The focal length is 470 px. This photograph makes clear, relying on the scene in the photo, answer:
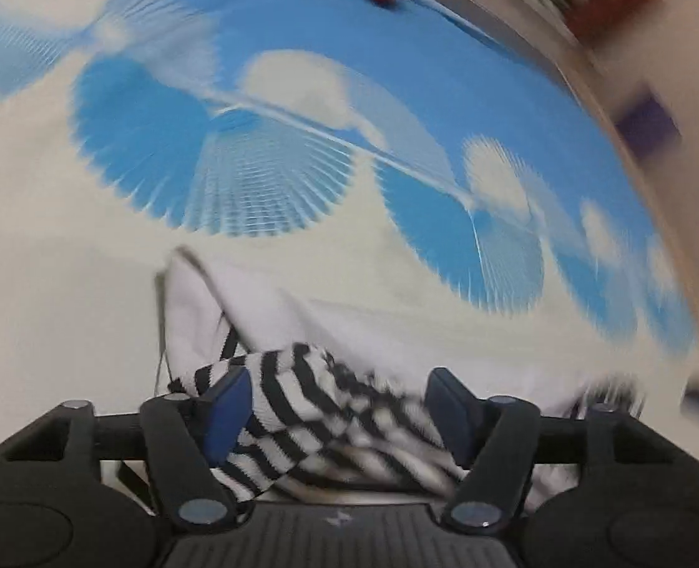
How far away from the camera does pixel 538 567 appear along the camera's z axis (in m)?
0.05

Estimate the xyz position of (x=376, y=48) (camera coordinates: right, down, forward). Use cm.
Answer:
(3.5, -29.6, 52.8)

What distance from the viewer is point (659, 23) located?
1.14m

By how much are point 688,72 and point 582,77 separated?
440 mm

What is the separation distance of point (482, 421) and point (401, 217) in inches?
11.58

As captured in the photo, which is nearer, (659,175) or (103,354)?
(103,354)

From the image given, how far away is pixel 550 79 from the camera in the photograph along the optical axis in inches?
40.20

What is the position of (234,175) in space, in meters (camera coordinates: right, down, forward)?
(-0.077, -0.073, 0.299)

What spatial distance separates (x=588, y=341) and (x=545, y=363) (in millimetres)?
111

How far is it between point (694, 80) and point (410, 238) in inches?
60.01

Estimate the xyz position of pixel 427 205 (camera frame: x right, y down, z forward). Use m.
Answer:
(0.071, -0.071, 0.408)

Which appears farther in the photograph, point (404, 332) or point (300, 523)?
point (404, 332)

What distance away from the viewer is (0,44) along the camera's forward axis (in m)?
0.23

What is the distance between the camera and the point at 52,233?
0.682 feet

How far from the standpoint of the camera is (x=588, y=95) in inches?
47.10

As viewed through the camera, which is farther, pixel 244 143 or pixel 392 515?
pixel 244 143

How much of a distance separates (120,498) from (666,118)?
1.63 metres

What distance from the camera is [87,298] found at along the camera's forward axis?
0.20 m

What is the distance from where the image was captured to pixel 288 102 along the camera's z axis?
0.37m

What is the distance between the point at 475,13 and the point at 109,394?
3.661 feet

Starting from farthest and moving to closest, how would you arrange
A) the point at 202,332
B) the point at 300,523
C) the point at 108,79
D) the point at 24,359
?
the point at 108,79 > the point at 202,332 > the point at 24,359 > the point at 300,523

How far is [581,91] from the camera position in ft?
3.94

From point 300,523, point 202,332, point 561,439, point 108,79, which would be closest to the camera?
point 300,523
